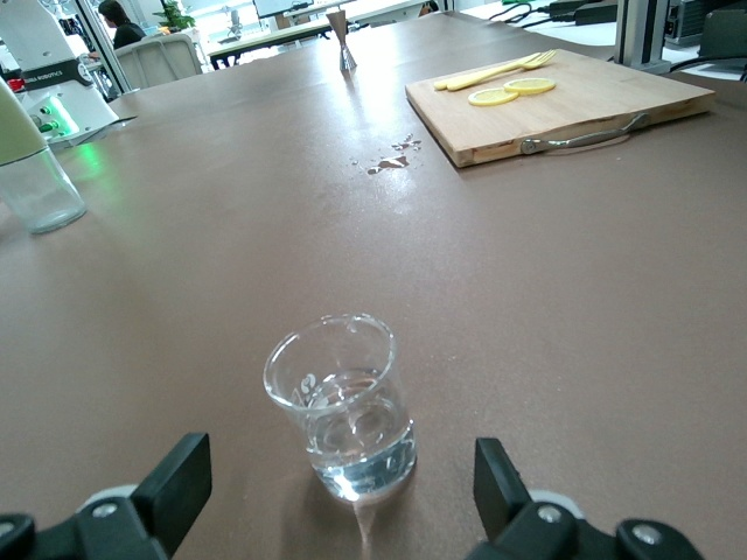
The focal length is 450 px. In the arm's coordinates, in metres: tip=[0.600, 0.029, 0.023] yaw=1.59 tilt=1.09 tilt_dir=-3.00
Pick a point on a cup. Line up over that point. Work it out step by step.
Cup: at (330, 373)
Where the gripper would land: (346, 446)
Offset right in the image ≈ -0.006 m
Offset up in the image ≈ 0.032 m
Image right, in the arm's axes = (cos(yaw), sin(yaw)) = (cos(1.59), sin(1.59)) = (-0.019, 1.000)
Image up, in the arm's axes = (-sin(yaw), cos(yaw)) = (-1.000, -0.019)
Move = offset right · image right + offset up · image up = -0.006 · (-0.019, 1.000) + 0.032 · (-1.000, -0.019) = (-0.032, -0.007) m
Goal = tip + move = (0.600, 0.029) + (-0.032, -0.007) = (0.568, 0.022) m
Distance to move = √((-0.032)² + (-0.007)²) = 0.033 m
Lined up before moving (within 0.02 m)? 0.033 ≥ 0.02, so no
